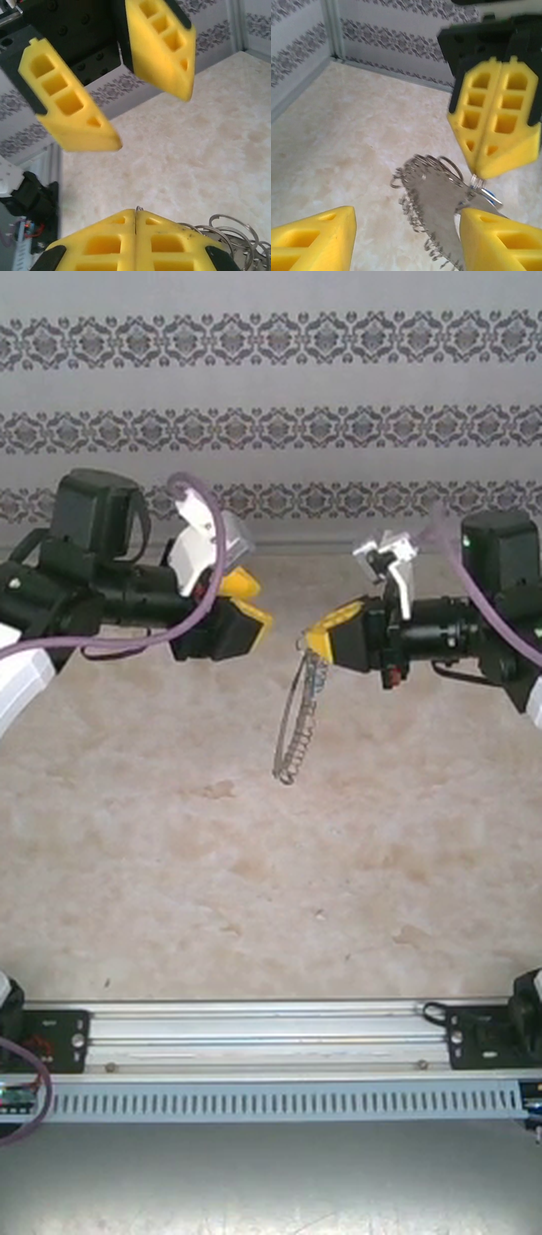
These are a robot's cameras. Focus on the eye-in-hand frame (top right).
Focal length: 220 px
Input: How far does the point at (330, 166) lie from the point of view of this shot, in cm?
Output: 49.0
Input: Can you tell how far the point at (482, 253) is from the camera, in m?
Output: 0.069
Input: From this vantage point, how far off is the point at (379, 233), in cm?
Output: 41.0
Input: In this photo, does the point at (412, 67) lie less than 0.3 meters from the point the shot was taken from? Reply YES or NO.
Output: NO
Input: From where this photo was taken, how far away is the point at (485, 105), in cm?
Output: 12.3
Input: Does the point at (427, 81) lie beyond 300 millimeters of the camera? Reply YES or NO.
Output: YES
